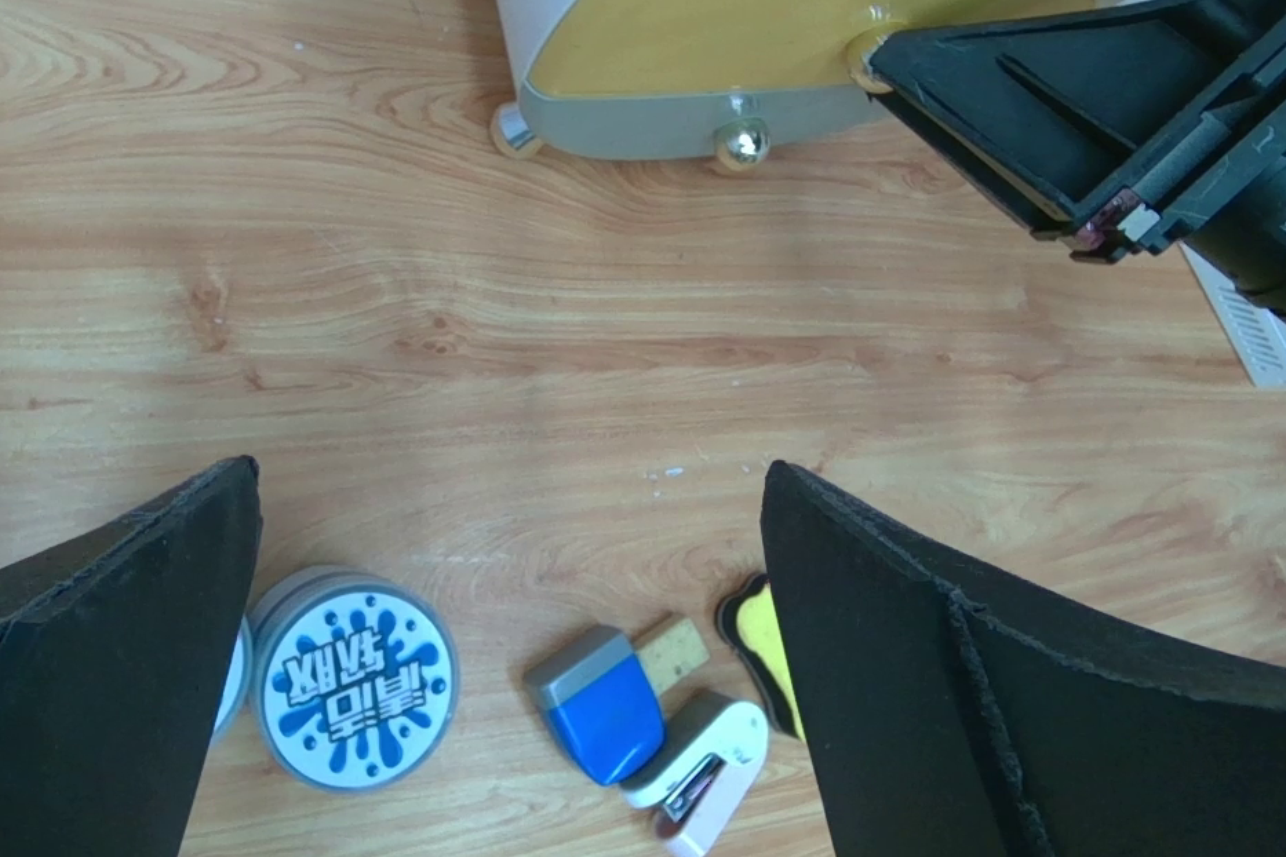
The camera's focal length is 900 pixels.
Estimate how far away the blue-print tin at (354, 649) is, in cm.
27.0
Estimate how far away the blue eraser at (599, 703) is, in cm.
35.5
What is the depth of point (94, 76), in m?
0.337
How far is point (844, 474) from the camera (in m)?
0.437
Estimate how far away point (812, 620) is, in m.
0.124
